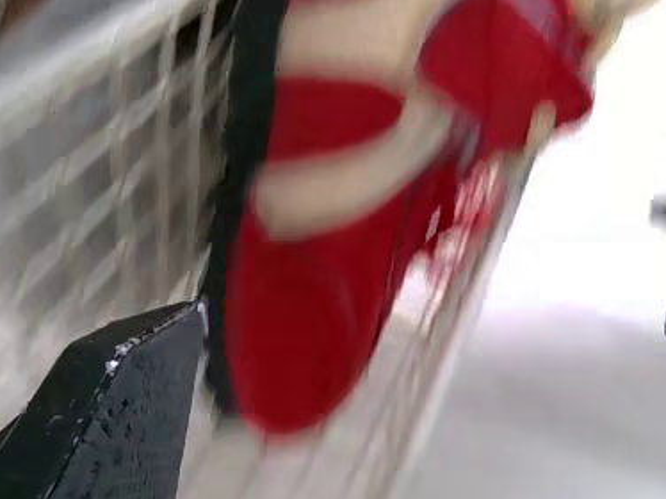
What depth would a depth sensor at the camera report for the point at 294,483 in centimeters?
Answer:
19.8 centimetres
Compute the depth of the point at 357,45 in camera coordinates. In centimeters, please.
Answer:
12.4 centimetres
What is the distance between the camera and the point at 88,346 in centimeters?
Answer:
7.8 centimetres
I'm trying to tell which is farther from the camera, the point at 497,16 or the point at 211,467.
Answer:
the point at 211,467
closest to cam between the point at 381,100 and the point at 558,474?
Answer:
the point at 381,100
